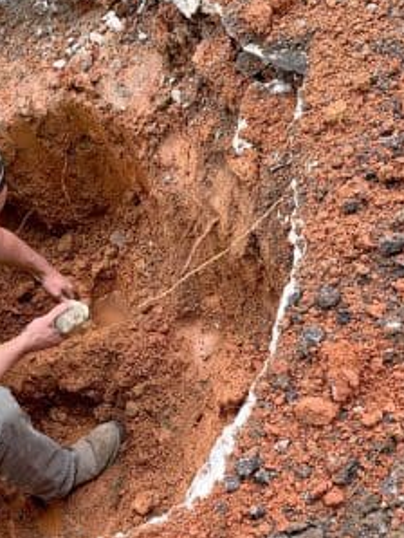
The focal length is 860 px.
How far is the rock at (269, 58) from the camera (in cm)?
280.9
